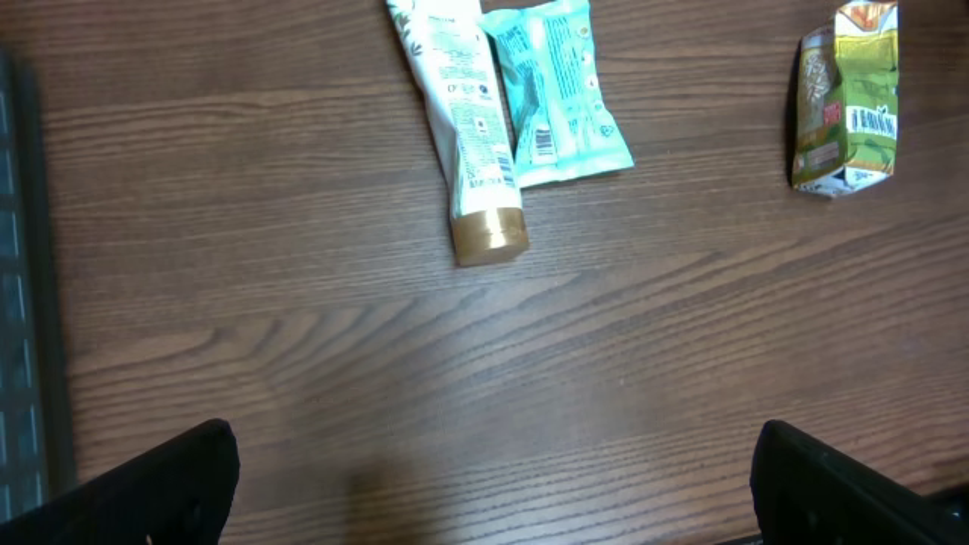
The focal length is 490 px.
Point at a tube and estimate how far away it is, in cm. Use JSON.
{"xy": [459, 88], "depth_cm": 31.9}
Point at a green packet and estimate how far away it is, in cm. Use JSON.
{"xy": [845, 146], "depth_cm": 33.2}
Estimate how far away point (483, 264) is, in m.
0.34
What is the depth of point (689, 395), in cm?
35.6
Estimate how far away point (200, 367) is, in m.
0.32
